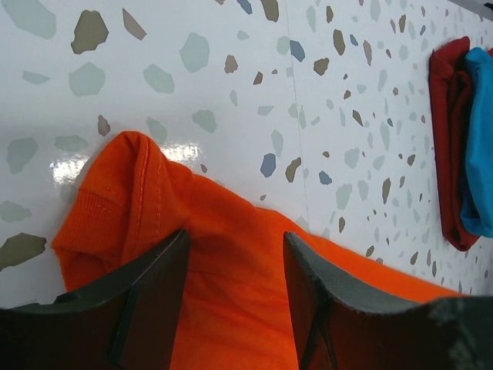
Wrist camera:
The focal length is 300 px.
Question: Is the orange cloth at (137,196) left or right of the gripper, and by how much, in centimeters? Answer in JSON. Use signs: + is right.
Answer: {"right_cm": -4.2}

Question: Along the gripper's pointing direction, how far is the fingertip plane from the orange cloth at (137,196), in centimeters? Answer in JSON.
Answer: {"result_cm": 0.5}

